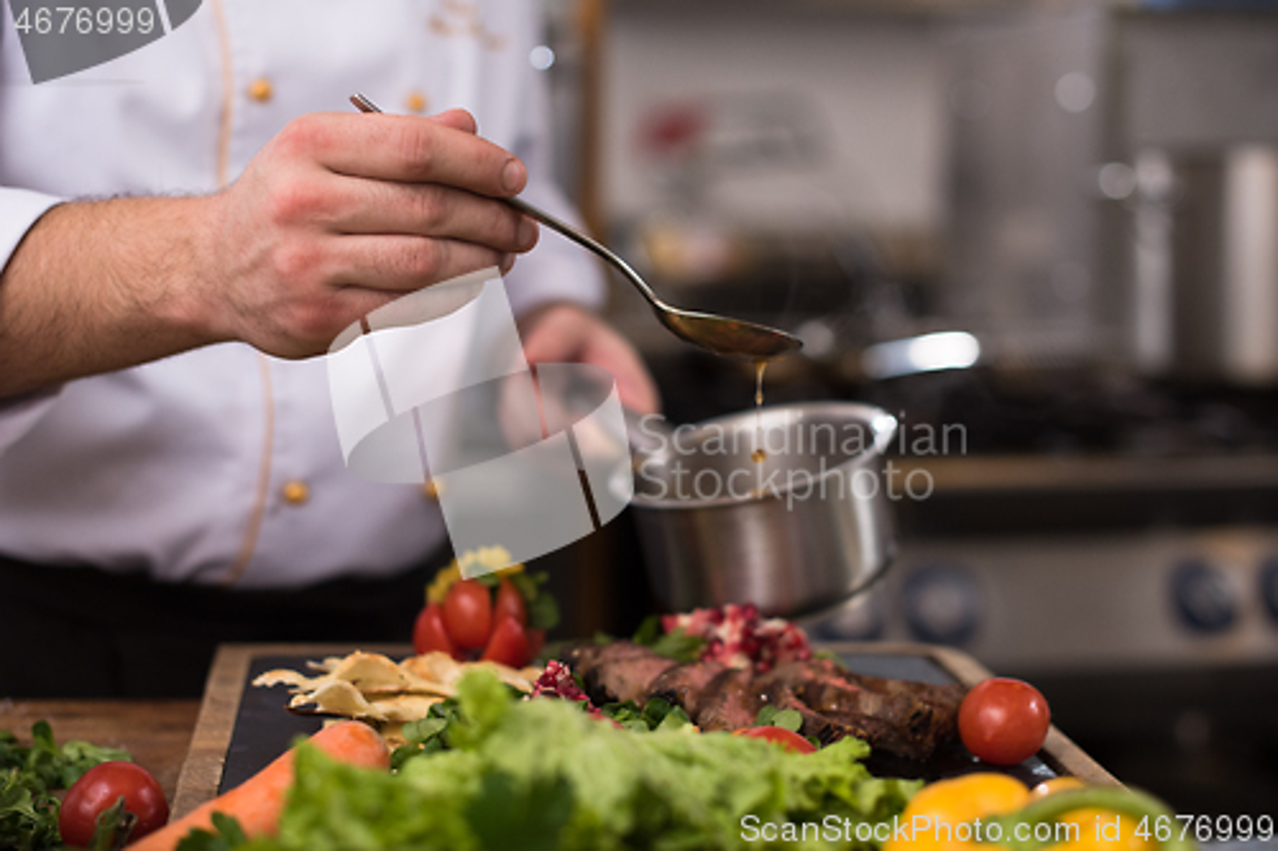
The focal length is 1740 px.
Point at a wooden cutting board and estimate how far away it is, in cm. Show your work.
Position in the image: (274, 729)
Edge pixels: (198, 721), (1110, 775)
Apparent size = √((1110 − 198)² + (775 − 721)²) = 914 px
Physical size ≈ 37.3 cm
Depth = focal length × physical size / apparent size = 1740 × 37.3 / 914 = 71.0 cm
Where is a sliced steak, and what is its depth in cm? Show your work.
Position in the image: (872, 706)
Edge pixels: (770, 681), (954, 727)
Apparent size = √((954 − 770)² + (727 − 681)²) = 190 px
Physical size ≈ 7.6 cm
Depth = focal length × physical size / apparent size = 1740 × 7.6 / 190 = 69.6 cm
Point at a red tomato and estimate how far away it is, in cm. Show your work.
Position in the image: (108, 796)
Edge pixels: (60, 813), (162, 790)
Apparent size = √((162 − 60)² + (813 − 790)²) = 105 px
Physical size ≈ 3.8 cm
Depth = focal length × physical size / apparent size = 1740 × 3.8 / 105 = 63.0 cm
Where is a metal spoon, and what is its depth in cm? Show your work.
Position in the image: (668, 315)
Edge pixels: (351, 100), (780, 356)
Apparent size = √((780 − 351)² + (356 − 100)²) = 500 px
Physical size ≈ 19.4 cm
Depth = focal length × physical size / apparent size = 1740 × 19.4 / 500 = 67.5 cm
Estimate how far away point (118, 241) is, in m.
0.661
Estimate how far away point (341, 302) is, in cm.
62.3
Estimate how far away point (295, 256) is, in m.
0.610
